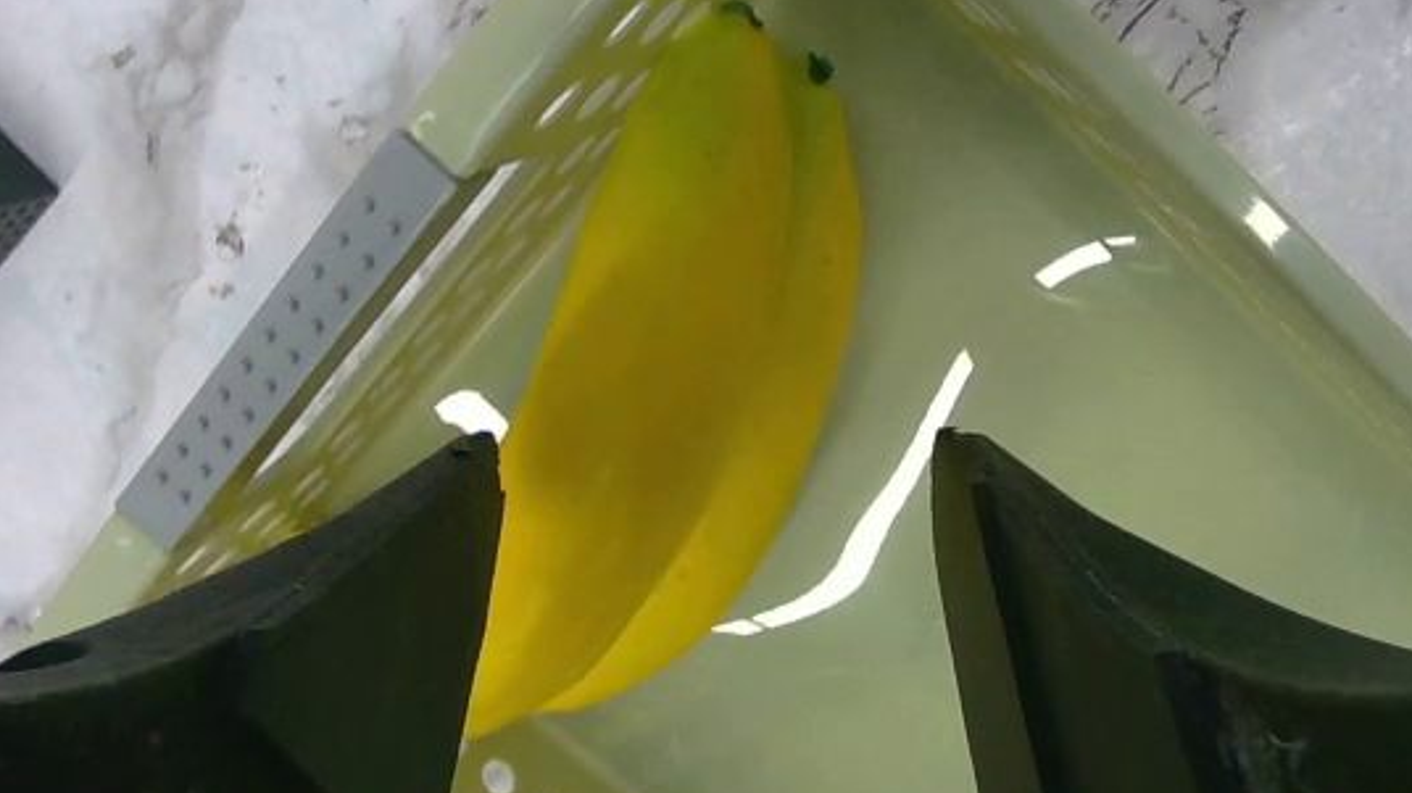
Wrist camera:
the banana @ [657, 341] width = 3 cm
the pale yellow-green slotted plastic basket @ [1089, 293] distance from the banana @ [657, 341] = 9 cm
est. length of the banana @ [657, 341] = 12 cm
